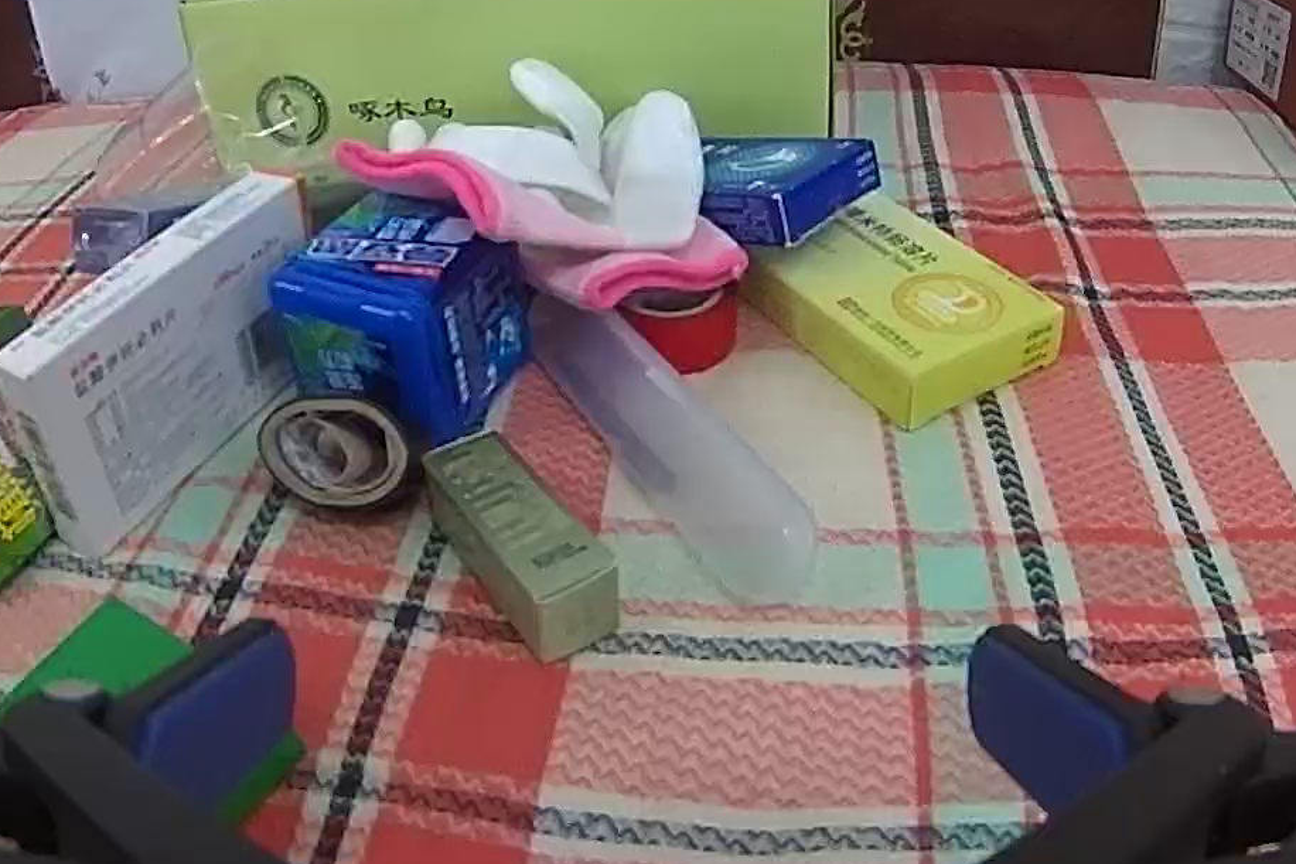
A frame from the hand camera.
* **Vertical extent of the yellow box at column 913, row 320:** 2 cm
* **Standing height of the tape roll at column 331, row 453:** 3 cm
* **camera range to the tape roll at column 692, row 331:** 32 cm
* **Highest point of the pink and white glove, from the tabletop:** 7 cm
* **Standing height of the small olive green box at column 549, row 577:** 2 cm
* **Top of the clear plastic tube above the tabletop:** 2 cm
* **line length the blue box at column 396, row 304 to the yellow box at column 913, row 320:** 15 cm
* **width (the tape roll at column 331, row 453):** 3 cm
